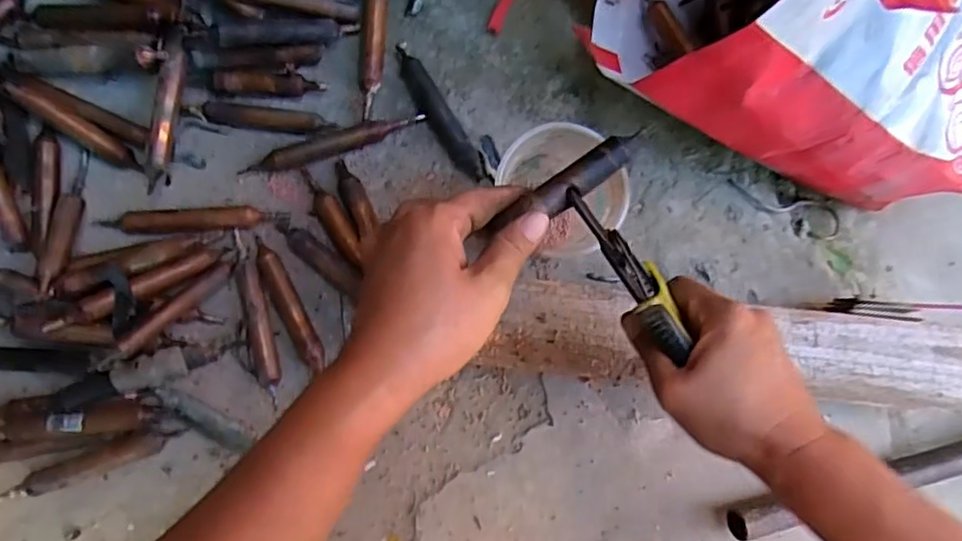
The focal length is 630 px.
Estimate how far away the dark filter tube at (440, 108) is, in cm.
54.2
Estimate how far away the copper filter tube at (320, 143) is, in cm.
54.0
